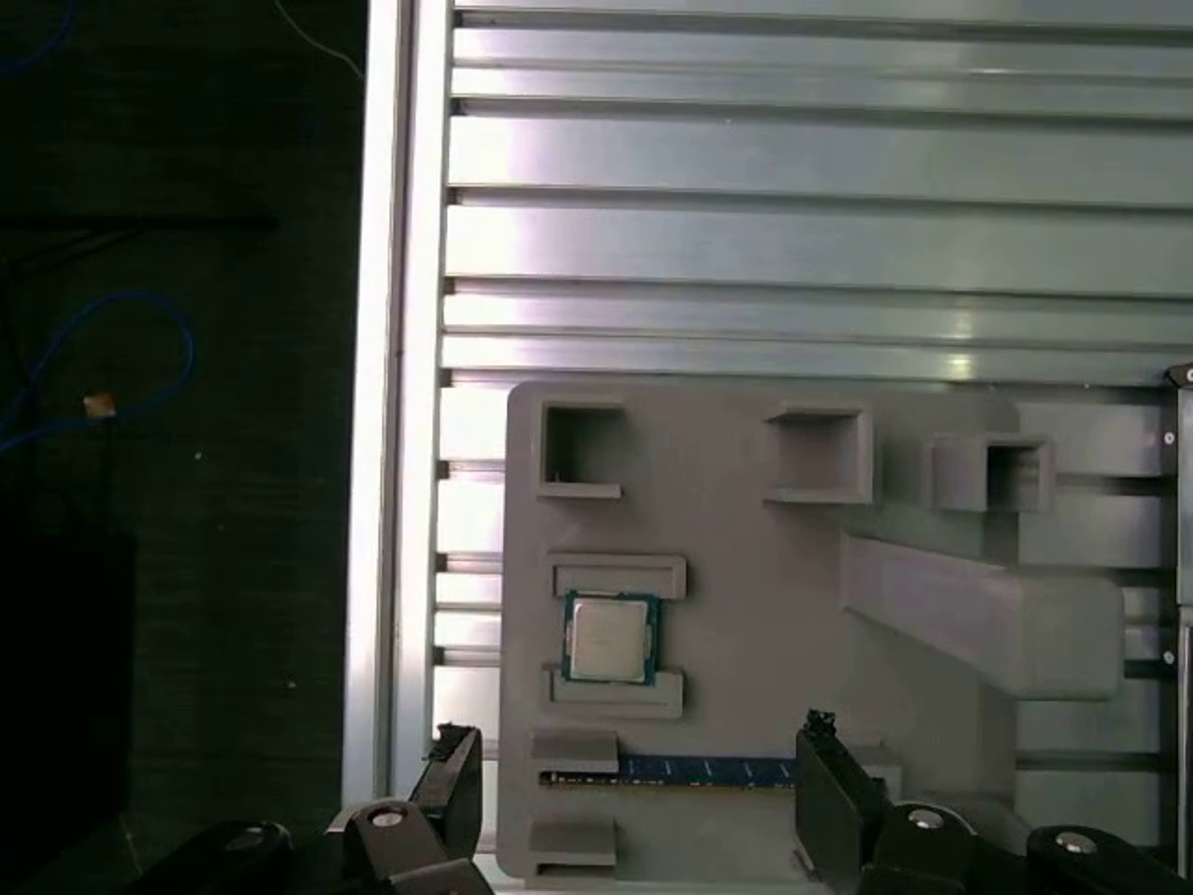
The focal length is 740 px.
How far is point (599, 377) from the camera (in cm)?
32.0
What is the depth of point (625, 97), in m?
0.323
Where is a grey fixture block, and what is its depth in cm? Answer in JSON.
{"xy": [1041, 638], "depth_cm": 17.0}
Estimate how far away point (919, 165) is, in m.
0.321
